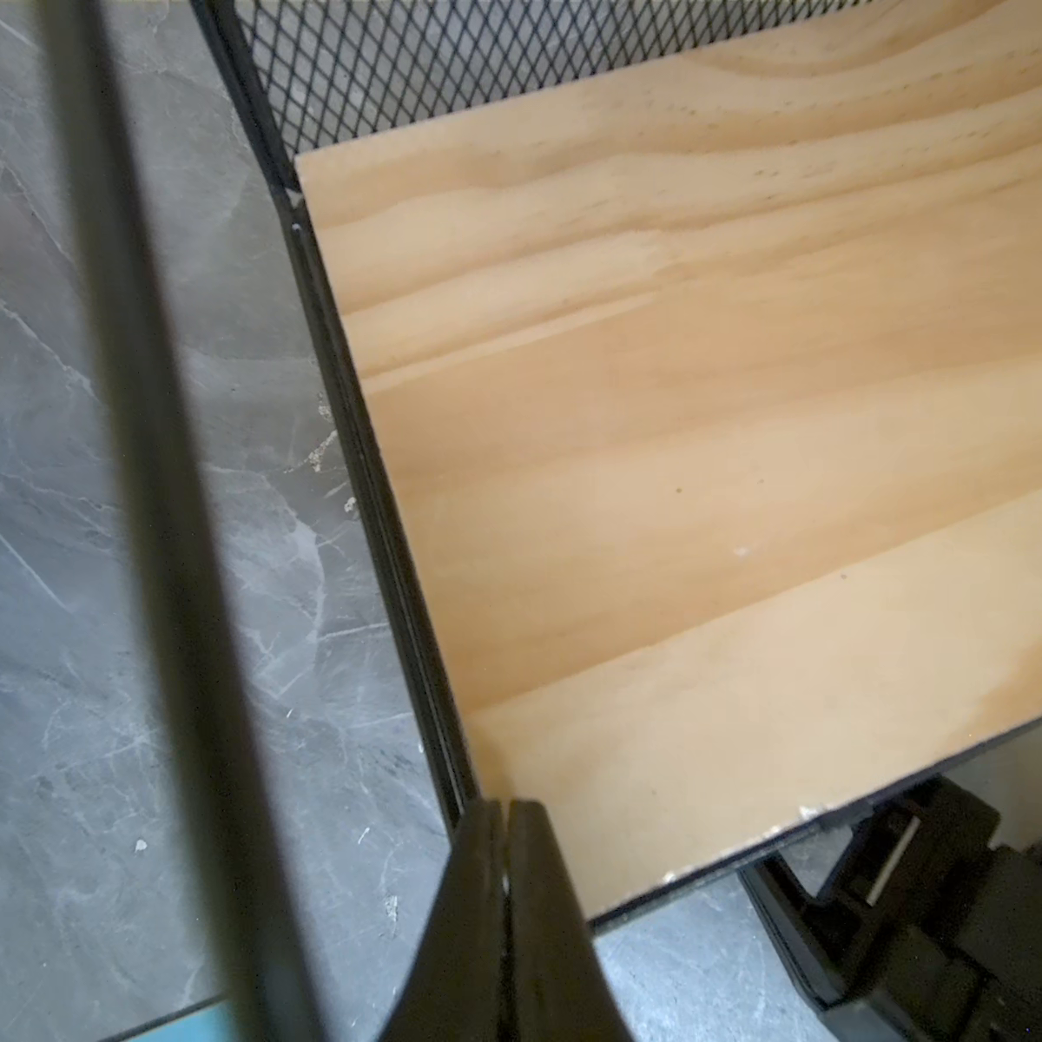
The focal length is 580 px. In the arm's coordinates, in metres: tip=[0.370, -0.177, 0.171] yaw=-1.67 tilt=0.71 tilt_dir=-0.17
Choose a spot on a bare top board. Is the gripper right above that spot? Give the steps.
Bare top board: pixel (834, 323)
Where the gripper would land: (467, 725)
Gap right in the image ≈ 0.082 m
Gap up in the image ≈ 0.098 m
Image right, in the arm's axes = (cos(yaw), sin(yaw)) = (cos(-1.67), sin(-1.67)) = (-0.099, -0.995)
Image up, in the arm's axes = (-sin(yaw), cos(yaw)) = (0.995, -0.099)
Move = gap right * image right + gap up * image up = 0.082 * (-0.099, -0.995) + 0.098 * (0.995, -0.099) = (0.089, -0.091) m
Goal = tip + move = (0.370, -0.177) + (0.089, -0.091) = (0.459, -0.268) m
Distance to move = sqrt(0.089^2 + (-0.091)^2) = 0.127 m
Lined up (within 0.02 m)? 0.127 >= 0.02, so no
